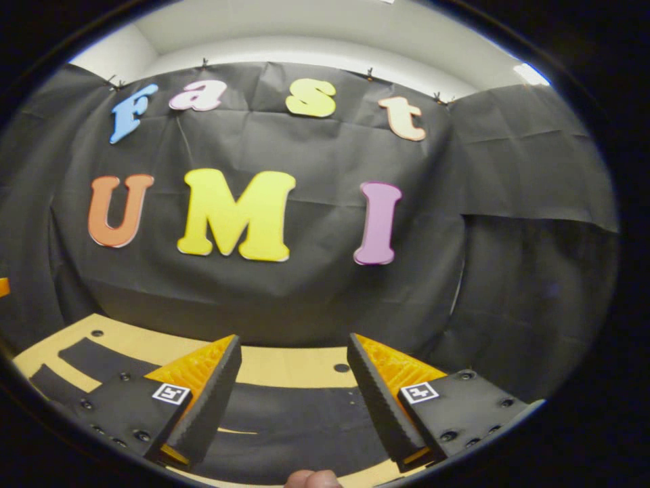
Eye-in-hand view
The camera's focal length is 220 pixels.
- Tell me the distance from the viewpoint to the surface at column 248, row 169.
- 620 mm
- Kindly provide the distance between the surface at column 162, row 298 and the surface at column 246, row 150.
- 624 mm
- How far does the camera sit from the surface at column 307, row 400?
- 391 mm
